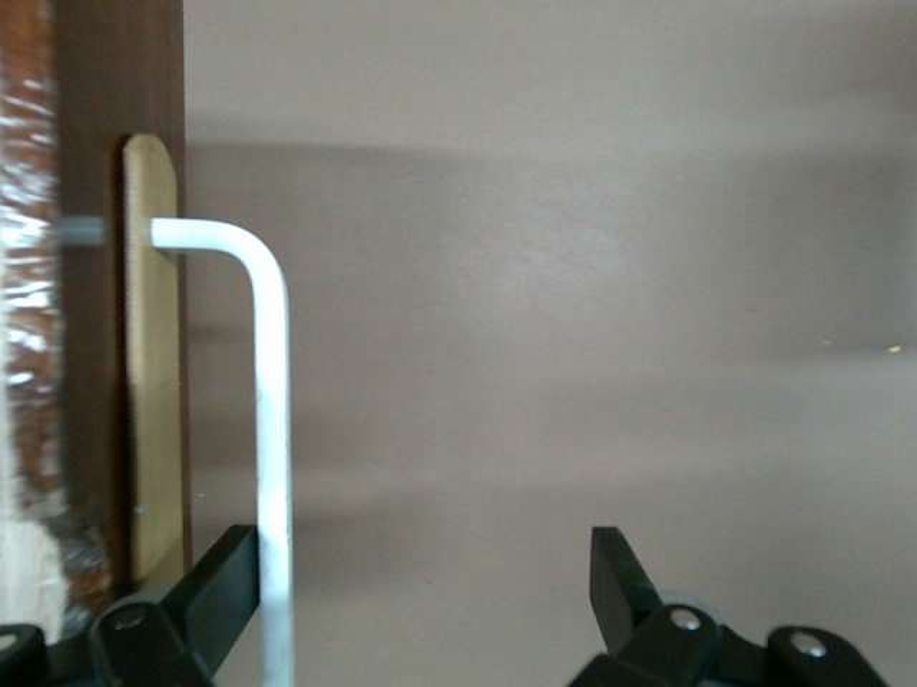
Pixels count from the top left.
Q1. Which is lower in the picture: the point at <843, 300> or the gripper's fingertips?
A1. the gripper's fingertips

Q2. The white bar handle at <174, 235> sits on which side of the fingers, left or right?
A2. left

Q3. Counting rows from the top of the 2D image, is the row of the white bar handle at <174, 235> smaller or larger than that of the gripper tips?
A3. smaller

